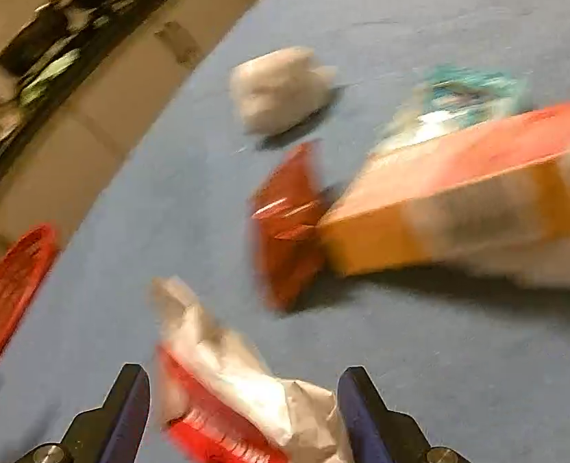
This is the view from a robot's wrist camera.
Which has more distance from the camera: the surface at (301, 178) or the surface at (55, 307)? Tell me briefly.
Probably the surface at (55, 307).
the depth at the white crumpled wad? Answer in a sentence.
It's about 25.0 centimetres away.
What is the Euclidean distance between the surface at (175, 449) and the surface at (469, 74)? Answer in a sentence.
It comes to 25.6 centimetres.
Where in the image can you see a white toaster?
I don't see a white toaster.
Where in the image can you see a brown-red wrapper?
(288, 229)
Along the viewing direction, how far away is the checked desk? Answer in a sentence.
I don't see any checked desk in this image.
